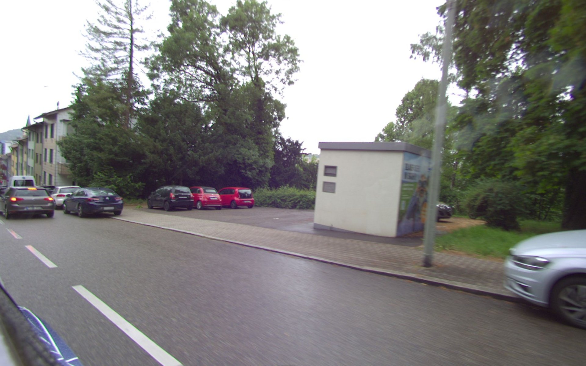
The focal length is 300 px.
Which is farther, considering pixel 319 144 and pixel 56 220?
pixel 56 220

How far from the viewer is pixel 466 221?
15.5 meters

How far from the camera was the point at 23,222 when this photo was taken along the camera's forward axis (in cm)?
1278

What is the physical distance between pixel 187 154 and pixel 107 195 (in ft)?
29.2

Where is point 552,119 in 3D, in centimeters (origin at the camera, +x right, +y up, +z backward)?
(921, 213, -1063)

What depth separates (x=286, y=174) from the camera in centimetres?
3366

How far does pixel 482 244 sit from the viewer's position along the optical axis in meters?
7.47

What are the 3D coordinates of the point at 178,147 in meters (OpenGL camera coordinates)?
(-8.06, 2.45, -22.29)

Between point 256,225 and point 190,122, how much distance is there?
14.1 metres

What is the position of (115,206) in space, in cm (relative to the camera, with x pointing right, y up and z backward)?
(-870, -123, -1531)

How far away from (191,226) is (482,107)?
13112 mm

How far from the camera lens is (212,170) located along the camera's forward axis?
2404 cm

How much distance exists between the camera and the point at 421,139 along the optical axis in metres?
23.0

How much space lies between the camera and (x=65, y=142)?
25.9 meters

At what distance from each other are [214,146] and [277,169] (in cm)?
1166

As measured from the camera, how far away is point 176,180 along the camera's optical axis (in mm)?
31119

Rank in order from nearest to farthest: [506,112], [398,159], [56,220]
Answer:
[398,159] → [506,112] → [56,220]

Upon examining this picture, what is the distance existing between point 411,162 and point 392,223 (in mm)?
1860

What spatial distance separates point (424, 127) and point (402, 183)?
59.4 ft

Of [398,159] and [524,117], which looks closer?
[398,159]

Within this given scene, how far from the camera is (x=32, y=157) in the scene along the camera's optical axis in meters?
46.4

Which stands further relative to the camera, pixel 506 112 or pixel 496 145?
pixel 506 112

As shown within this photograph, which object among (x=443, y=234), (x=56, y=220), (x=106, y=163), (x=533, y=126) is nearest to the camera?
(x=443, y=234)
